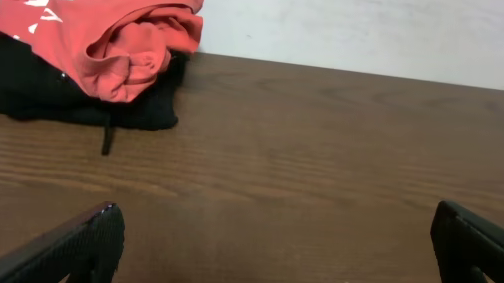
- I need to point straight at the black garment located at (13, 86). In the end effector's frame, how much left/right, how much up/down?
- 26.8 cm to the left; 5.9 cm down
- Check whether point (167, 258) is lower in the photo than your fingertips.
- yes
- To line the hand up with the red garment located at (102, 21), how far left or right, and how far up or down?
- 17.2 cm to the left; 0.3 cm up
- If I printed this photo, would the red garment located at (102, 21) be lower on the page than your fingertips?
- no
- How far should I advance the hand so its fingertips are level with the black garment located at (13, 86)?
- 23.5 cm
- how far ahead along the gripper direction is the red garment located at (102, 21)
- 25.8 cm
